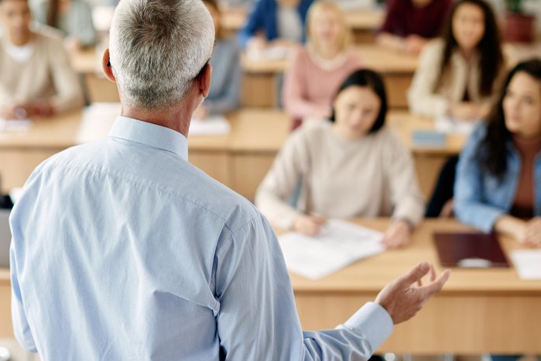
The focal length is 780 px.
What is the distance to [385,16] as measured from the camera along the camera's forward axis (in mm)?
5968

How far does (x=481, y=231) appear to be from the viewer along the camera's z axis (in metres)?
2.70

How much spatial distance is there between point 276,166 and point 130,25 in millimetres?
1763

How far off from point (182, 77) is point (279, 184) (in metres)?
1.71

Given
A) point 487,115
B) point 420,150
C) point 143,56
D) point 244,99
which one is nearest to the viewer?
point 143,56

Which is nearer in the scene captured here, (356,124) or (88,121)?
(356,124)

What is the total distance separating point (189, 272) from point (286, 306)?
7.6 inches

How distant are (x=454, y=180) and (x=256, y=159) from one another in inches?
37.7

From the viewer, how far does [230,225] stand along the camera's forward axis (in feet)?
3.95

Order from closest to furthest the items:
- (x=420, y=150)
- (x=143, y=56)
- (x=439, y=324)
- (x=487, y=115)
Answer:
1. (x=143, y=56)
2. (x=439, y=324)
3. (x=487, y=115)
4. (x=420, y=150)

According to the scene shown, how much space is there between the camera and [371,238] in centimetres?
262

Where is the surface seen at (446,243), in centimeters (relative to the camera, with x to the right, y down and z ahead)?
(58, 21, 259)

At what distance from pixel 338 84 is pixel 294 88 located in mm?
236

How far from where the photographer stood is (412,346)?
8.00 feet

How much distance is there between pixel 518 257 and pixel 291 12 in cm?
354

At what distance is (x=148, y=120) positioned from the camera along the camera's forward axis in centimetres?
124

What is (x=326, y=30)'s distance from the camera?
13.4ft

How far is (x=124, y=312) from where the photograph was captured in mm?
1274

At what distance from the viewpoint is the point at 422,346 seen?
244cm

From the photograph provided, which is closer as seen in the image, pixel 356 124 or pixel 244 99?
pixel 356 124

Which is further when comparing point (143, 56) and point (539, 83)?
point (539, 83)

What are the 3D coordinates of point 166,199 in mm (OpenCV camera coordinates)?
(-161, 29, 1208)

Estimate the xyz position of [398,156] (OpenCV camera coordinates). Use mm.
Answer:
(483, -89, 2942)
